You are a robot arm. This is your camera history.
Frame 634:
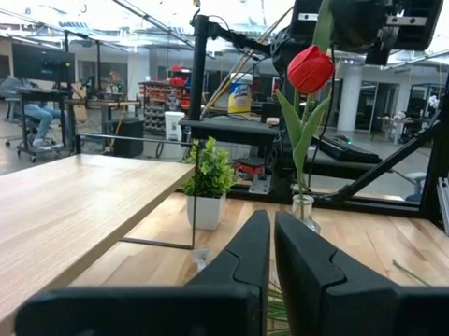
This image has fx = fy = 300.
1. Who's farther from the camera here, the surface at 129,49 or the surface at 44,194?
the surface at 129,49
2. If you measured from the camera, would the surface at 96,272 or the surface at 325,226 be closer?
the surface at 96,272
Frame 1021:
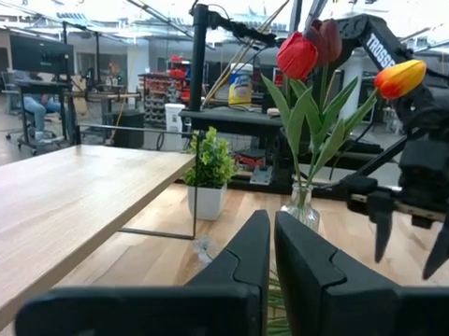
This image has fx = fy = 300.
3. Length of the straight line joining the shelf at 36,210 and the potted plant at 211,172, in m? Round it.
0.35 metres
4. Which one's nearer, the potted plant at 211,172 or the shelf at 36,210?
the shelf
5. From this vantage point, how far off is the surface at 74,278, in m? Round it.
0.42 metres
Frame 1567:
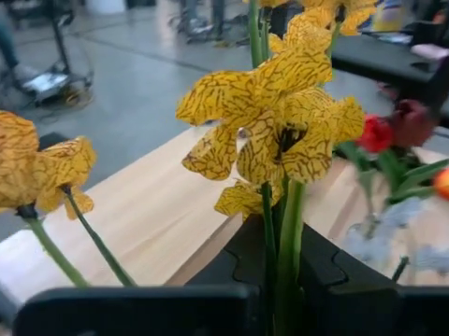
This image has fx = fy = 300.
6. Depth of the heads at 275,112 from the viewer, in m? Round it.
0.08 metres
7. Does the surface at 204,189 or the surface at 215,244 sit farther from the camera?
the surface at 204,189
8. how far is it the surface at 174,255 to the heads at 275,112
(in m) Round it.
0.32 metres
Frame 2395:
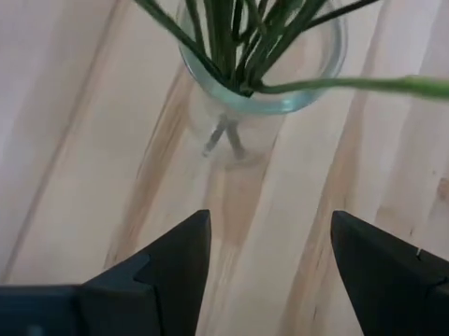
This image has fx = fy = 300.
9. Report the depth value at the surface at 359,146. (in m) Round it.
0.24 metres
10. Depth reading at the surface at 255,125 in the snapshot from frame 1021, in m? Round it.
1.29 metres
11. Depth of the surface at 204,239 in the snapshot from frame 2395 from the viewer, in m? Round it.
0.09 metres
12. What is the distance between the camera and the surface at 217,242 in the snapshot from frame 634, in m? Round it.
0.56 metres
